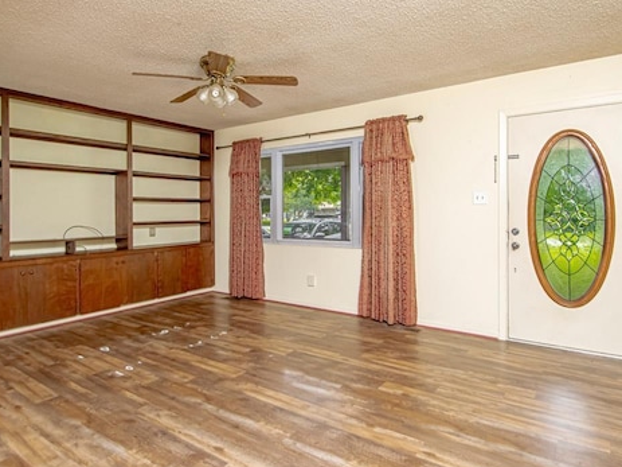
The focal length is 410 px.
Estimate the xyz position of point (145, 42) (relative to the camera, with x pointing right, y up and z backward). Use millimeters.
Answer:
(-1182, 1365, -2767)

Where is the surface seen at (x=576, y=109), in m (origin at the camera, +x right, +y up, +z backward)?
(2.21, 1.05, -3.66)

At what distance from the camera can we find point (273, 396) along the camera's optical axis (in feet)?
8.96

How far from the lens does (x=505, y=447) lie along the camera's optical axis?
2259mm

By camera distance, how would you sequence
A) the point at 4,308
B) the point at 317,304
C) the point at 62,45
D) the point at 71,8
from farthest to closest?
the point at 317,304, the point at 4,308, the point at 62,45, the point at 71,8

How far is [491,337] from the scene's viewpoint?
4096mm

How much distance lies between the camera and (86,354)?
3363mm

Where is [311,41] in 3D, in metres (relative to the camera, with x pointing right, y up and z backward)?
(-0.01, 1.38, -2.90)

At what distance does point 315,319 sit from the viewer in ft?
15.3

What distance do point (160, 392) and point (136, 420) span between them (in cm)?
37

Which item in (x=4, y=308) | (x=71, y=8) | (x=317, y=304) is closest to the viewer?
(x=71, y=8)

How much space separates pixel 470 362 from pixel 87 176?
14.7 feet

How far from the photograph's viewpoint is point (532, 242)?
3.90 metres

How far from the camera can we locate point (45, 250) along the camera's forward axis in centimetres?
428

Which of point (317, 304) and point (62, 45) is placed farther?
point (317, 304)

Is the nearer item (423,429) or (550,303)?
(423,429)

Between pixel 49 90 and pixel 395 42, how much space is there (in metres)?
3.36

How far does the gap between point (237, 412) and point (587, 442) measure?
1870 millimetres

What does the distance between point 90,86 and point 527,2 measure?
3.64m

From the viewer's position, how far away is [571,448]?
2.28 metres

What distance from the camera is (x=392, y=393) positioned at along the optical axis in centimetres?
283

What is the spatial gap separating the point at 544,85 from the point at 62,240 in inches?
199
